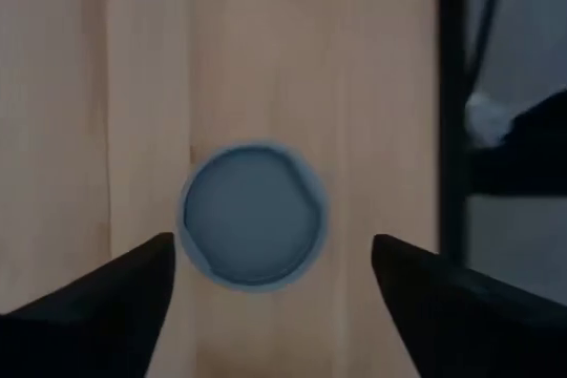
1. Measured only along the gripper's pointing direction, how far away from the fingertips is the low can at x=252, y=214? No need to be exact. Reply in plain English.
2 inches more.
